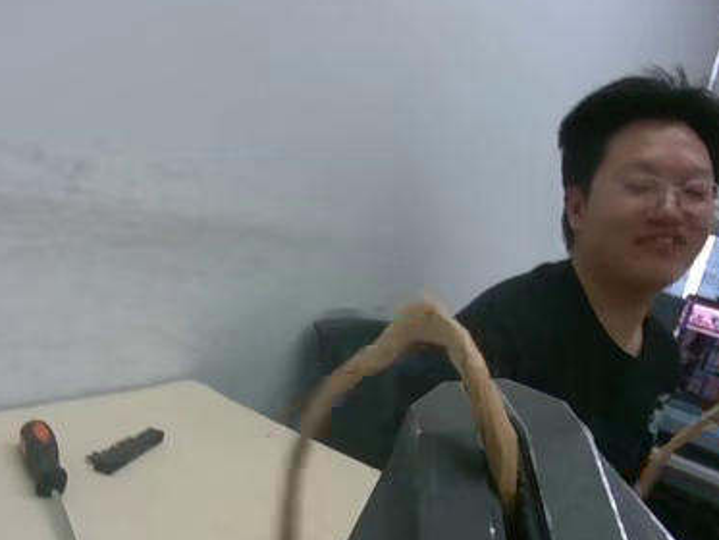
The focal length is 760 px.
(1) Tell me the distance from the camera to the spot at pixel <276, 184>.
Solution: 93.8 cm
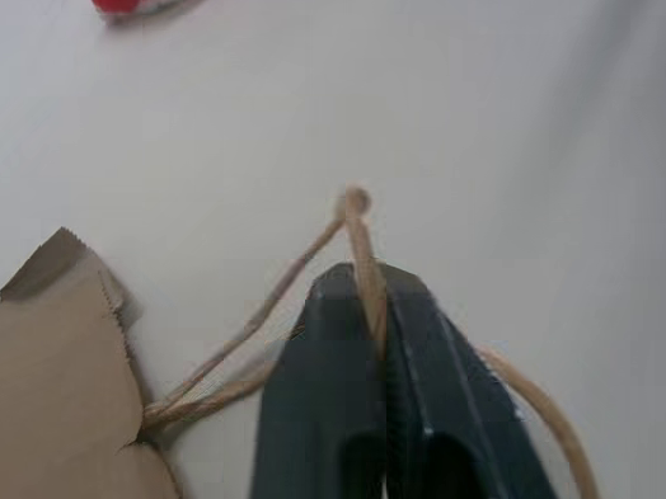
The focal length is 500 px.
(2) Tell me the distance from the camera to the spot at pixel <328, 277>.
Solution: 8.2 cm
